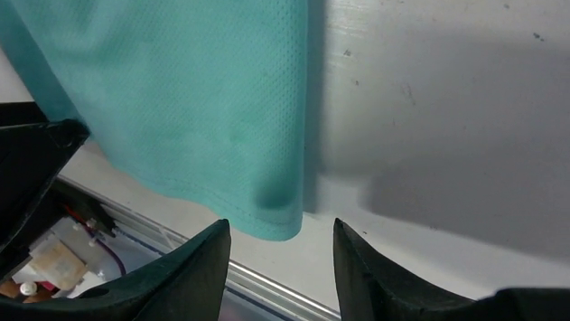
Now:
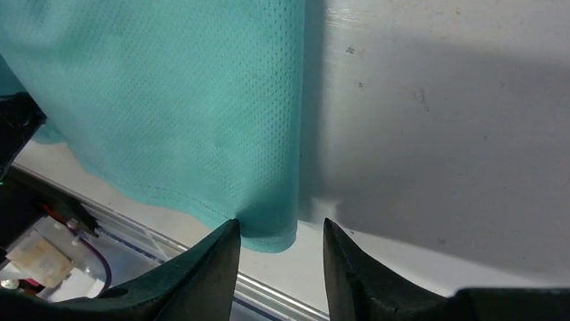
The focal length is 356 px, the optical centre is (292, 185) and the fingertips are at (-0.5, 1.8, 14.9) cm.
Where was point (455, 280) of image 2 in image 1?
[456, 257]
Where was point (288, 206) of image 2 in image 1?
[293, 196]
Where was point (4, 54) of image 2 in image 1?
[49, 61]
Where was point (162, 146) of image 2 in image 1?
[182, 141]
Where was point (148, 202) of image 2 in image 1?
[167, 194]
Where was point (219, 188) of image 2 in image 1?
[232, 180]
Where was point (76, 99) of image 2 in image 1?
[108, 99]
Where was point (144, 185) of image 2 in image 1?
[165, 178]
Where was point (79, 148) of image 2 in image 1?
[108, 144]
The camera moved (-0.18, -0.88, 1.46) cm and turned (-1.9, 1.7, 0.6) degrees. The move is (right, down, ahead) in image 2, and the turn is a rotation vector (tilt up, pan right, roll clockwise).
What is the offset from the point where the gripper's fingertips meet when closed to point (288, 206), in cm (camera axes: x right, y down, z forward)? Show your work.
Match in image 1: (293, 196)
Lens distortion: small
Without the rotation = (293, 196) rotated by (1.9, -1.7, -0.6) degrees = (282, 184)
Parallax in y = 184 - 206 = -22 px
Pixels from centre = 184 - 185 = -1 px
Depth = (focal length · move down - pixels from centre · move ahead) / parallax = (356 · (-0.88) - (-1) · 1.46) / (-22) = (-313.28 - (-1.46)) / (-22) = -311.82 / (-22) = 14.2 cm
Right of the camera = (x - centre x) · depth / focal length = (288 - 292) · 14.2 / 356 = -0.2 cm
Down from the camera = (y - centre y) · depth / focal length = (206 - 185) · 14.2 / 356 = 0.8 cm
Offset = (right, down, depth) - fingertips = (-0.2, 0.8, 14.2) - (-0.5, 1.8, 14.9) = (0.3, -1.0, -0.7) cm
Between the fingers? maybe
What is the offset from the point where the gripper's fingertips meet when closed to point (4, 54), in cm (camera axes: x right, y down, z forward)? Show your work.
Match in image 1: (49, 61)
Lens distortion: small
Without the rotation = (49, 61) rotated by (1.9, -1.7, -0.6) degrees = (29, 47)
Parallax in x = 29 - 4 = 25 px
Pixels from centre = 29 - 292 = -263 px
Depth = (focal length · move right - pixels from centre · move ahead) / parallax = (356 · (-0.18) - (-263) · 1.46) / 25 = (-64.08 - (-383.98)) / 25 = 319.9 / 25 = 12.8 cm
Right of the camera ≈ -10.5 cm
Down from the camera ≈ -4.8 cm
Offset = (right, down, depth) - fingertips = (-10.5, -4.8, 12.8) - (-0.5, 1.8, 14.9) = (-10.0, -6.6, -2.1) cm
Between the fingers? no
